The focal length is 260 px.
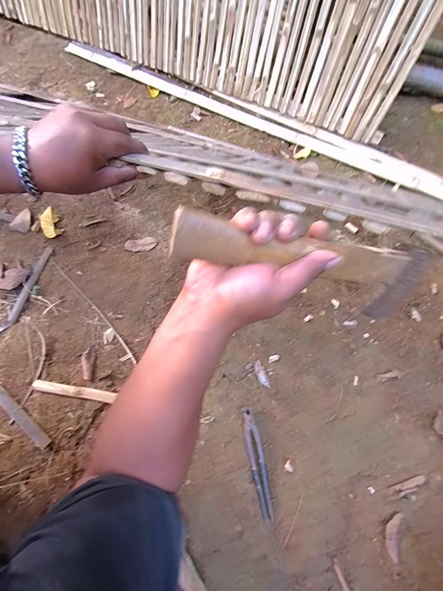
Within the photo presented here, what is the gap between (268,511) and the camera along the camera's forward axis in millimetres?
537

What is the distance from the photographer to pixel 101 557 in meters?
0.169

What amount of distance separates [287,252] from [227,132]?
44.52 inches

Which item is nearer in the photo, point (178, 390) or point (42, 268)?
point (178, 390)

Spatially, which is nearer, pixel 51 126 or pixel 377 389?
pixel 51 126

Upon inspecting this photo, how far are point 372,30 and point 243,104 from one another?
524mm

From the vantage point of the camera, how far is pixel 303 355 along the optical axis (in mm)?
697

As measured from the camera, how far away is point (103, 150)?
281mm

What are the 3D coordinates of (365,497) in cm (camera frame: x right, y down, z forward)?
(31.5, 44.2, 57.4)

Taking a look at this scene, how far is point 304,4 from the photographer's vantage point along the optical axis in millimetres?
947

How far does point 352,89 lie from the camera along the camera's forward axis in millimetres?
1021

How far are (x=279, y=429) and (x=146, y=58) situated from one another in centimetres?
172.2

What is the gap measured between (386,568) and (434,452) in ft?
0.854

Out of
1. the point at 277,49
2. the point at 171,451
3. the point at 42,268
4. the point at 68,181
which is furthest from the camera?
the point at 277,49

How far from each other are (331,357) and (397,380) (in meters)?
0.171

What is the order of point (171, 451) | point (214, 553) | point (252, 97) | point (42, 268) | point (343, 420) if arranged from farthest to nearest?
point (252, 97)
point (42, 268)
point (343, 420)
point (214, 553)
point (171, 451)

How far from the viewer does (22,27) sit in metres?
1.419

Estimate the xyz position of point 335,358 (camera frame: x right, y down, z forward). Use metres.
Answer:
(0.300, 0.167, 0.691)

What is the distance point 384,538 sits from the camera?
54.0 cm

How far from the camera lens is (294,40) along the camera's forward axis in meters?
1.013

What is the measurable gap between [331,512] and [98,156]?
761 millimetres

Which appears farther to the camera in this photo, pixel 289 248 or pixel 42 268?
pixel 42 268

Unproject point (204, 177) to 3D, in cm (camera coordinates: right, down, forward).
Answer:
(-1.9, -13.0, 29.0)
